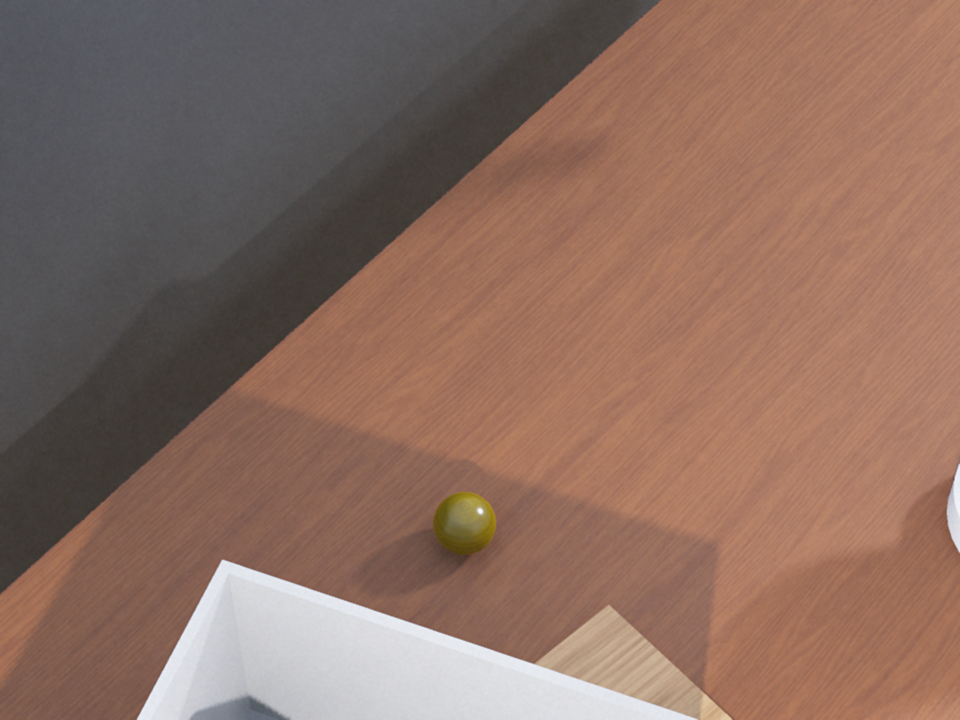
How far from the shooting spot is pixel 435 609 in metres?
1.48

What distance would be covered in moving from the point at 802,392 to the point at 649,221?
193 millimetres

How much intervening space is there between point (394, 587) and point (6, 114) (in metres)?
0.42

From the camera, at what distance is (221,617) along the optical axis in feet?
4.28

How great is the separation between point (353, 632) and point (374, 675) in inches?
1.79

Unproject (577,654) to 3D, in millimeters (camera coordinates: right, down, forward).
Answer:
(65, 195, 1453)

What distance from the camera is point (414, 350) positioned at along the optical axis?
5.283 feet

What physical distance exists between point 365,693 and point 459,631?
0.14 metres

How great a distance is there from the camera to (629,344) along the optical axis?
1614mm

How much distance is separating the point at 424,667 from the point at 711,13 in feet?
2.45

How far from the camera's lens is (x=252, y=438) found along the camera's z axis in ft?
5.12

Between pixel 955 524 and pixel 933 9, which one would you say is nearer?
pixel 955 524

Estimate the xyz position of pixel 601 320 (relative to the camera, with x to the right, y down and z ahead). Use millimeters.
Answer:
(90, -29, 1628)

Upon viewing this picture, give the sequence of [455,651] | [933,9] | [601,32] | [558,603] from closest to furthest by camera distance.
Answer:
[455,651] → [558,603] → [933,9] → [601,32]

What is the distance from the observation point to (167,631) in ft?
4.81

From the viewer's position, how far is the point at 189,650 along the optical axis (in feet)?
4.14

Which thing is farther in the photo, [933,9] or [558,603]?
[933,9]

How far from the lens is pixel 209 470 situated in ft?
5.07

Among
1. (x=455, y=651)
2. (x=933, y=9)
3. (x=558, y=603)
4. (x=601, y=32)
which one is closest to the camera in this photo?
(x=455, y=651)

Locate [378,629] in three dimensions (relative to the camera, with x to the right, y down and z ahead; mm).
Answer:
(-59, 157, 1276)

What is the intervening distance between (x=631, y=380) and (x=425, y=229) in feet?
0.69

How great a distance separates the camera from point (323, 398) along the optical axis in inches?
62.34

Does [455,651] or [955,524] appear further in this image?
[955,524]
